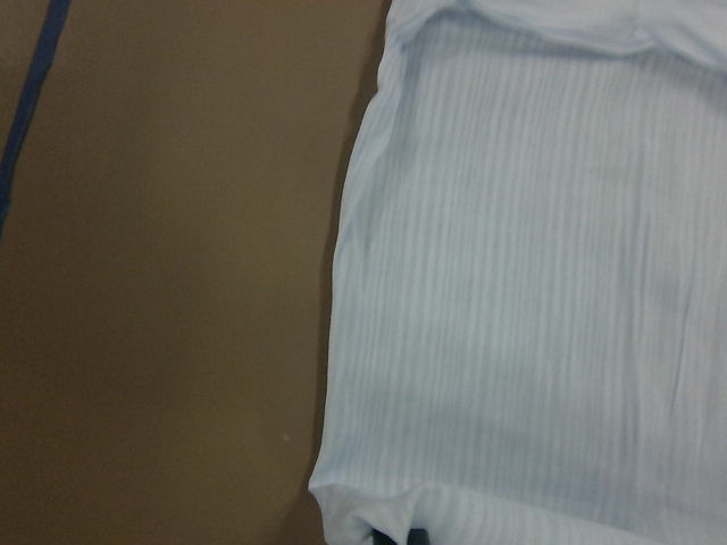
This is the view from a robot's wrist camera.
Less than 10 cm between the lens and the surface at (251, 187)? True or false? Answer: False
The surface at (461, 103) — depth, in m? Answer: 0.261 m
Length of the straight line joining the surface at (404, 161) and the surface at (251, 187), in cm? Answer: 7.5 cm
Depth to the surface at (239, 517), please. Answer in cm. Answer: 23.1 cm
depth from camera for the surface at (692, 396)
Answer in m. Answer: 0.248 m
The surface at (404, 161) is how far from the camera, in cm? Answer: 25.6 cm
